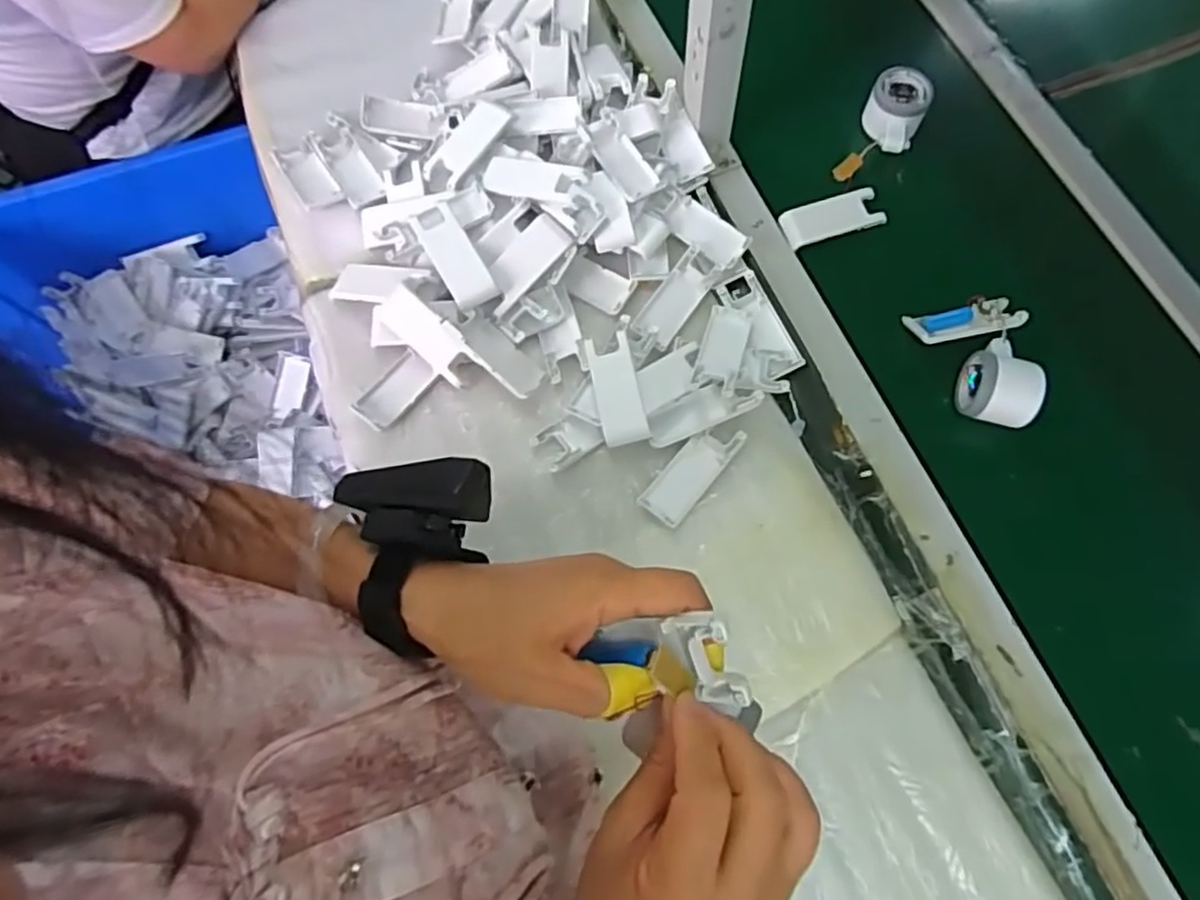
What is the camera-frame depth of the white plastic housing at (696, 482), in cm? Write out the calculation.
Opposite edges: (738, 430), (658, 523)
Actual size across the view ~ 10.4 cm
Apparent size = sqrt((738 - 658)**2 + (523 - 430)**2) = 123 px
Focal length ~ 690 px
Distance from the camera = focal length * actual size / apparent size = 690 * 10.4 / 123 = 58.3 cm
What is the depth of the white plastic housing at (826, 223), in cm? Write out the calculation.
Opposite edges: (787, 242), (885, 212)
Actual size across the view ~ 10.2 cm
Apparent size = sqrt((885 - 787)**2 + (242 - 212)**2) = 102 px
Distance from the camera = focal length * actual size / apparent size = 690 * 10.2 / 102 = 69.0 cm
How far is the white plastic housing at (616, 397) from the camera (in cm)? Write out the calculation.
Opposite edges: (591, 341), (616, 448)
Actual size across the view ~ 9.5 cm
Apparent size = sqrt((616 - 591)**2 + (448 - 341)**2) = 110 px
Distance from the camera = focal length * actual size / apparent size = 690 * 9.5 / 110 = 59.6 cm
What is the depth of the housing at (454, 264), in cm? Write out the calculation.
Opposite edges: (423, 208), (483, 306)
Actual size across the view ~ 10.4 cm
Apparent size = sqrt((483 - 423)**2 + (306 - 208)**2) = 115 px
Distance from the camera = focal length * actual size / apparent size = 690 * 10.4 / 115 = 62.4 cm
